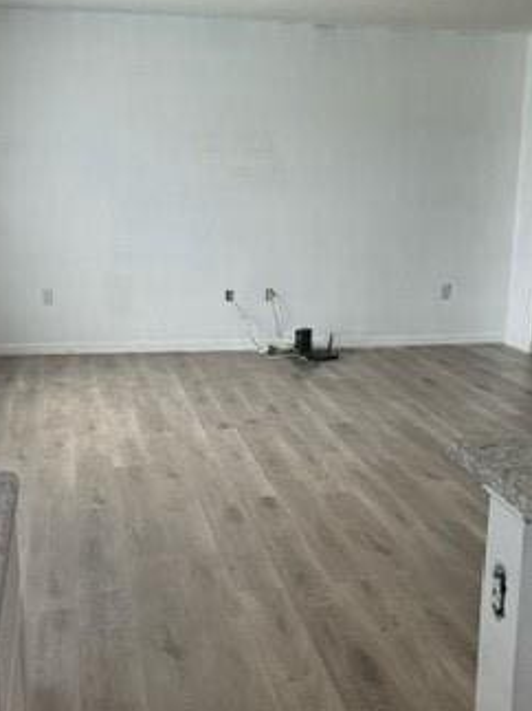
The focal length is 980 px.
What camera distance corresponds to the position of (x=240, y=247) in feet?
25.3

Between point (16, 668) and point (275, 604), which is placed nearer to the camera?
point (16, 668)

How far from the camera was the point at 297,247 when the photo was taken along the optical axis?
7.79 meters

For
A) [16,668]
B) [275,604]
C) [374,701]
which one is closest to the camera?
[16,668]

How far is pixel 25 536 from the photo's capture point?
12.9 feet

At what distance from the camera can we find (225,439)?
17.6 ft

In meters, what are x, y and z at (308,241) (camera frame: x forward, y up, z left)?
(7.79, 0.89, -0.34)

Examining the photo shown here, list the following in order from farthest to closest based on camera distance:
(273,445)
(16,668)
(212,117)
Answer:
(212,117) > (273,445) > (16,668)

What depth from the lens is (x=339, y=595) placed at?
3381 mm

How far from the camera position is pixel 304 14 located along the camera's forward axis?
7.02m

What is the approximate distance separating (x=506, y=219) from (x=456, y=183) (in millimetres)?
539

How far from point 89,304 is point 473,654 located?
17.2ft

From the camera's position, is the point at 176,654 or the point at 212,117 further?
the point at 212,117

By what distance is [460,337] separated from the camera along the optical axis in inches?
323

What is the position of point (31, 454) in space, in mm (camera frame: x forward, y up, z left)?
(5092, -515, 1201)

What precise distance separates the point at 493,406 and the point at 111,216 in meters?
3.20

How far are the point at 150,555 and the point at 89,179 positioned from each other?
4262 mm

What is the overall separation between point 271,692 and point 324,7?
514 cm

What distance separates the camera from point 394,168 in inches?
308

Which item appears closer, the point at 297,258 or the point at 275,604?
the point at 275,604

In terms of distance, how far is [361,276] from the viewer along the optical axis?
7.94 m

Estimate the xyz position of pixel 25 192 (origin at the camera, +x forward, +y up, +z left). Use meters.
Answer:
(7.32, 1.16, 1.73)

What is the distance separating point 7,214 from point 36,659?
492 centimetres
